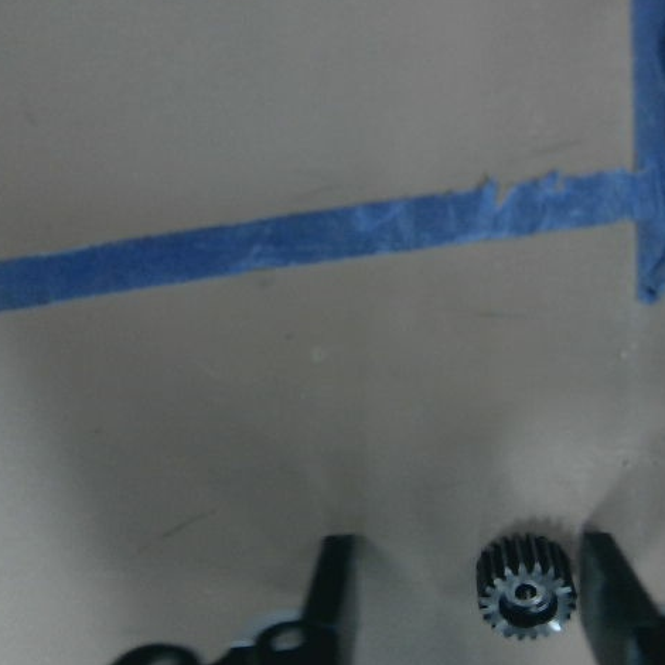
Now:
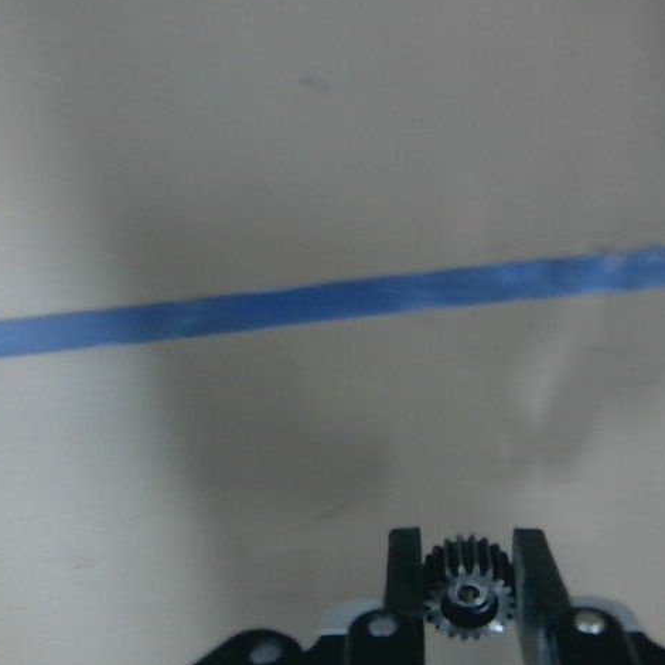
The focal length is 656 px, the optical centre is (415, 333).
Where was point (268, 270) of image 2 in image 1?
[49, 225]
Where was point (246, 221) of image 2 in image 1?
[10, 160]
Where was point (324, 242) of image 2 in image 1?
[116, 184]
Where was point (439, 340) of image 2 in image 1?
[284, 308]
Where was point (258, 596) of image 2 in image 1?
[110, 625]
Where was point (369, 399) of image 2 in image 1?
[207, 387]
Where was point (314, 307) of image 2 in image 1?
[118, 271]
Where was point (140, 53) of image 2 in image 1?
out of view
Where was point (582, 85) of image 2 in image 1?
out of view
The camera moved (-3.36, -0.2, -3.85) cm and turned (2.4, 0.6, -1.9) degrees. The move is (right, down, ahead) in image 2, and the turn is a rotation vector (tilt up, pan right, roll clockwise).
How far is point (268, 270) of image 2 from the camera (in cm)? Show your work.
Same point in image 1: (49, 225)
Lens distortion: small
With the camera's turn undone = (49, 225) rotated by (-2.4, -0.6, 1.9) degrees = (46, 240)
Disparity in x = 46 - 268 = -222 px
Pixels from centre = 46 - 415 = -369 px
Depth = (focal length * move right - pixels from centre * move ahead) / disparity = (656 * (-3.36) - (-369) * (-3.85)) / (-222) = (-2204.16 - 1420.65) / (-222) = -3624.81 / (-222) = 16.3 cm
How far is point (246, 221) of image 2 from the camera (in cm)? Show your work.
Same point in image 1: (10, 160)
Lens distortion: small
With the camera's turn undone = (10, 160) rotated by (-2.4, -0.6, 1.9) degrees = (10, 175)
Disparity in x = 10 - 246 = -236 px
Pixels from centre = 10 - 415 = -405 px
Depth = (focal length * move right - pixels from centre * move ahead) / disparity = (656 * (-3.36) - (-405) * (-3.85)) / (-236) = (-2204.16 - 1559.25) / (-236) = -3763.41 / (-236) = 15.9 cm
